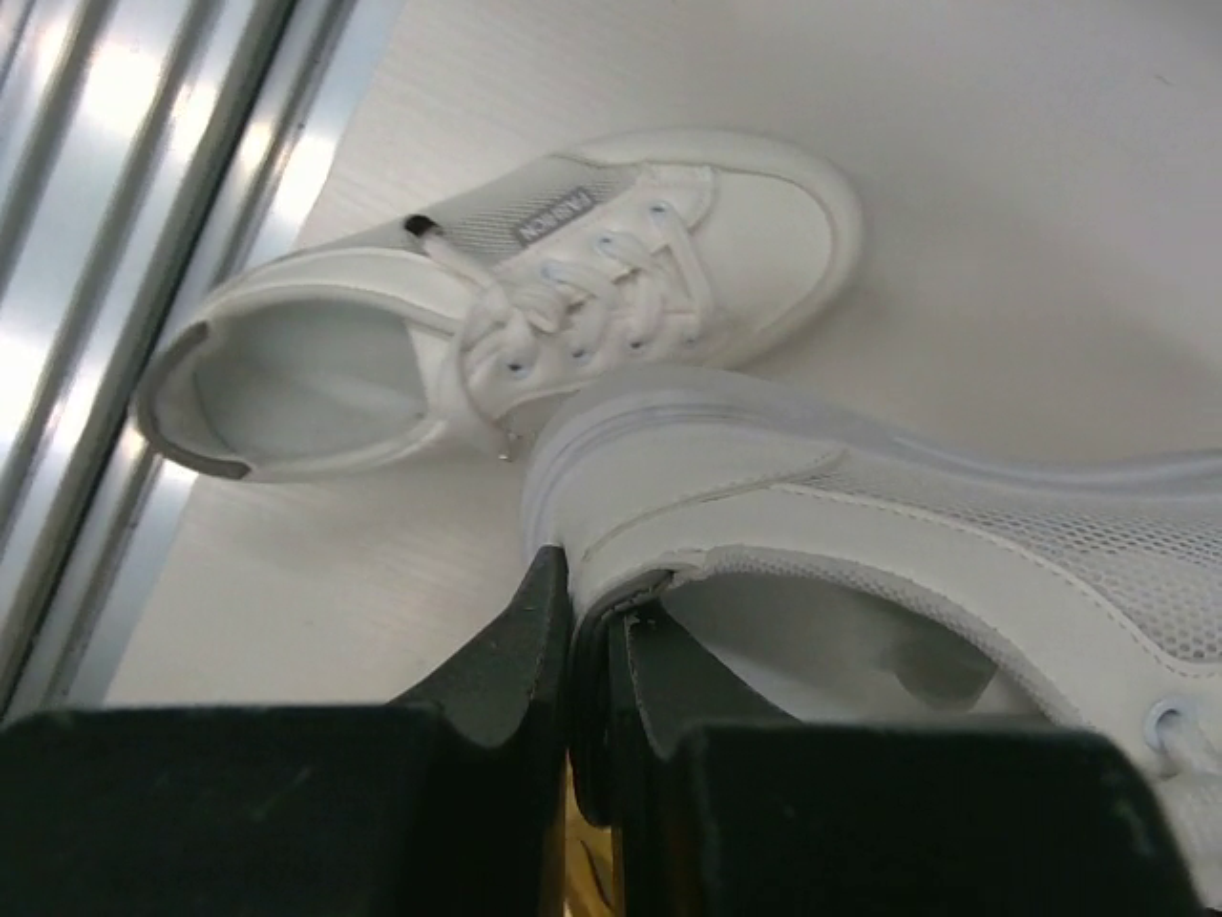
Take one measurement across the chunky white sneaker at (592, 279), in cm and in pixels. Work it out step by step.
Real size ≈ 22.1 cm
Edge pixels: (155, 447), (845, 183)
Size in the image = √((845 − 155)² + (447 − 183)²) = 739 px
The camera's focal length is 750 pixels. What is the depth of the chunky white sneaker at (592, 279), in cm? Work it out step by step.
Distance = focal length × real size ÷ size in the image = 750 × 22.1 ÷ 739 = 22.4 cm
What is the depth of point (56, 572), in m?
0.281
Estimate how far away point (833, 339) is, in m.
0.295
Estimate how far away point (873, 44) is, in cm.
27.9
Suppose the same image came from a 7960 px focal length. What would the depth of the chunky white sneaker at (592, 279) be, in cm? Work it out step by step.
Distance = focal length × real size ÷ size in the image = 7960 × 22.1 ÷ 739 = 238.0 cm
